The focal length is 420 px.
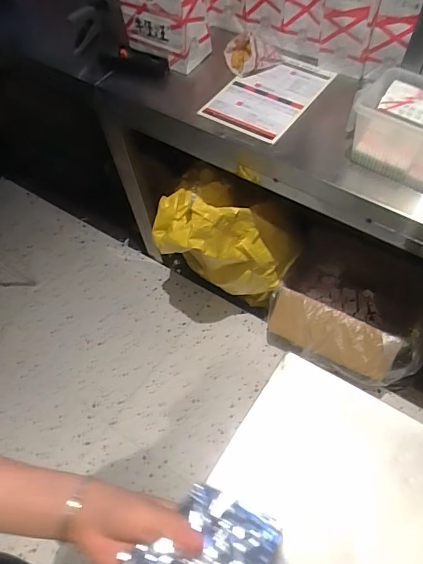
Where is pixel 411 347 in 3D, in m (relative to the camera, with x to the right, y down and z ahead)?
(0.576, 0.191, 1.174)

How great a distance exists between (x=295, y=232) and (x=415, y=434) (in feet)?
3.453

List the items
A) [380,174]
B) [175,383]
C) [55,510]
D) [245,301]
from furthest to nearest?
[245,301], [175,383], [380,174], [55,510]

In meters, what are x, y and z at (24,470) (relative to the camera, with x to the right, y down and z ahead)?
(-0.162, 0.165, 0.361)

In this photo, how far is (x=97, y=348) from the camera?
61.65 inches

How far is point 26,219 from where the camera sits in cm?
195.7

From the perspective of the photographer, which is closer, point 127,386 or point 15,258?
point 127,386

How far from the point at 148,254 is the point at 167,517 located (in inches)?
60.84

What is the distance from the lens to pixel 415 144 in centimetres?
82.5

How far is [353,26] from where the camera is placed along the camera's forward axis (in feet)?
3.310

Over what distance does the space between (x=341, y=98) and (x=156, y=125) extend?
477mm

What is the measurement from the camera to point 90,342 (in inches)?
62.53

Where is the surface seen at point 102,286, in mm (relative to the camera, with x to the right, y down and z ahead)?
(-441, 26, 1740)

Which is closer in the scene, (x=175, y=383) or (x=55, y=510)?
(x=55, y=510)

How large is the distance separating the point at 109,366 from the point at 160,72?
0.958 m

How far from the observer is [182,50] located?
1136 millimetres

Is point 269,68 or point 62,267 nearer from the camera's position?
point 269,68

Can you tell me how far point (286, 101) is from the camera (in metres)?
1.074

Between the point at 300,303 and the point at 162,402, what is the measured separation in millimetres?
578

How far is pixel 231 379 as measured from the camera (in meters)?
1.450

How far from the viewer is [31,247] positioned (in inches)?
74.86

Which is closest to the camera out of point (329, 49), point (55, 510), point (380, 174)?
point (55, 510)
